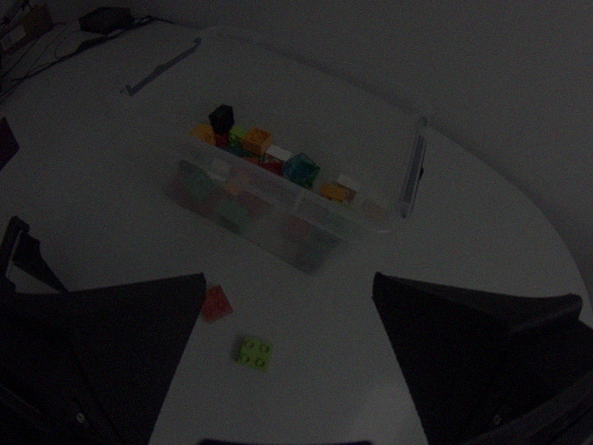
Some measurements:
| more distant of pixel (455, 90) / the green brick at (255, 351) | pixel (455, 90) |
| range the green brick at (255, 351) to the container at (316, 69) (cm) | 30.9 |
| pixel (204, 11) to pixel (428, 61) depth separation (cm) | 15.1 |
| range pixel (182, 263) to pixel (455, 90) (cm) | 54.7 |
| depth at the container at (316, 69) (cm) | 27.9 |
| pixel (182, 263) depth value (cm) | 31.8 |
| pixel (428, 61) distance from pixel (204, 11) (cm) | 58.4 |
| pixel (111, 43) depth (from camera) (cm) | 57.0 |
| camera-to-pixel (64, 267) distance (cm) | 28.5 |
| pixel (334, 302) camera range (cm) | 32.1 |
